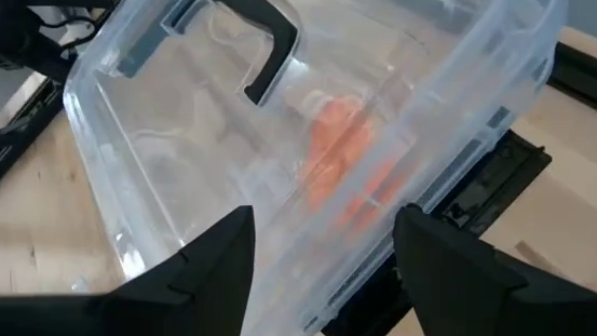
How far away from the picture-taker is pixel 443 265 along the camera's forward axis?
7.8cm

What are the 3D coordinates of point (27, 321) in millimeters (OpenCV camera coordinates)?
(-27, 15, 34)

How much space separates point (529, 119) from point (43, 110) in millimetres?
666

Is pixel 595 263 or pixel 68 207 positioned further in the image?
pixel 68 207

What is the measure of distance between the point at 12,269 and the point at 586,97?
26.85 inches

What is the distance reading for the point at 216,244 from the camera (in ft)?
0.25

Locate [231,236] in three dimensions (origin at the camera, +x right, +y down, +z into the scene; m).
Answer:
(-0.015, 0.016, 0.081)

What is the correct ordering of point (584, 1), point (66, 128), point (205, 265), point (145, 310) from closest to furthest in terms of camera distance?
point (145, 310), point (205, 265), point (584, 1), point (66, 128)

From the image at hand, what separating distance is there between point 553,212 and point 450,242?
201 mm

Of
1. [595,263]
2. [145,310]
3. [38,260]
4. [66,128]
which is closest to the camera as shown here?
[145,310]

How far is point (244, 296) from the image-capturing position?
91 millimetres

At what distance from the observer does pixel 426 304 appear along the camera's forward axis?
8.6cm

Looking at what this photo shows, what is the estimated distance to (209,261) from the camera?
0.07m

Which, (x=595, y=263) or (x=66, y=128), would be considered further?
(x=66, y=128)

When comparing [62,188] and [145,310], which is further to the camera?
[62,188]

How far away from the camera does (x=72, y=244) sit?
444 millimetres

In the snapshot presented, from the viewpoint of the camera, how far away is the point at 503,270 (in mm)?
67

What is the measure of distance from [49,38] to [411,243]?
2.071 feet

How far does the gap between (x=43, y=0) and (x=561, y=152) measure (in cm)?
37.7

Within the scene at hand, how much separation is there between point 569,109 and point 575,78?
0.02 metres

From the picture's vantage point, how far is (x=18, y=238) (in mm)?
508

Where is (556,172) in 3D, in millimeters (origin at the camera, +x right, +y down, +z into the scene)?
(172, 3, 237)

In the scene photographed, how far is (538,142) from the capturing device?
0.818ft
